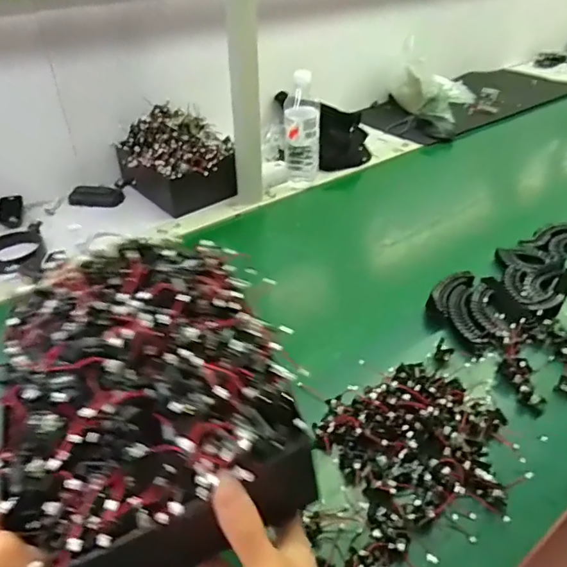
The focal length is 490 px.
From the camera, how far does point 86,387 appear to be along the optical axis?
1.010 ft

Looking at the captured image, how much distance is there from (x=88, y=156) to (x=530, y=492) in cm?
96.2

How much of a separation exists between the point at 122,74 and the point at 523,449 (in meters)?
0.940

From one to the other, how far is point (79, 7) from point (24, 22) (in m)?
0.096

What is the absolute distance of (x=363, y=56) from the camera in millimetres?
1342

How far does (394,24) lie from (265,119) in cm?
45.9

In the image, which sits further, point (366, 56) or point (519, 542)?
point (366, 56)

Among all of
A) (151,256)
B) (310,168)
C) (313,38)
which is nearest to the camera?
(151,256)

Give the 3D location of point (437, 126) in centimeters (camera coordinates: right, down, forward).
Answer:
(39.8, -40.7, 126.9)

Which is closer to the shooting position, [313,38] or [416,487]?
[416,487]

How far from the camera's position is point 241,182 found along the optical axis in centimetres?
96.5

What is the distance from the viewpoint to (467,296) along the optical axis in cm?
71.9

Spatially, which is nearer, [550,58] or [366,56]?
[366,56]

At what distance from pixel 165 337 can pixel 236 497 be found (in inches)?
4.67

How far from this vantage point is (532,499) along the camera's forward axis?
0.495 meters

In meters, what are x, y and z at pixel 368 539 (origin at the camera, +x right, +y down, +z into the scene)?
(0.082, 0.246, 0.472)

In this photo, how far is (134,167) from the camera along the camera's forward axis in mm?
942

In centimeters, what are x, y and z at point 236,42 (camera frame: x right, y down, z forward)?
(-7.7, -39.6, 80.2)

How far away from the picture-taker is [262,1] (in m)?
1.045

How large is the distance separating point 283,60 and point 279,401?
107.8 cm

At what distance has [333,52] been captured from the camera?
4.174ft

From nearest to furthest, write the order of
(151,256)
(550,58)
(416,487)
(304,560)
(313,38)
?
1. (304,560)
2. (151,256)
3. (416,487)
4. (313,38)
5. (550,58)

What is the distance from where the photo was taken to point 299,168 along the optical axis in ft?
3.356
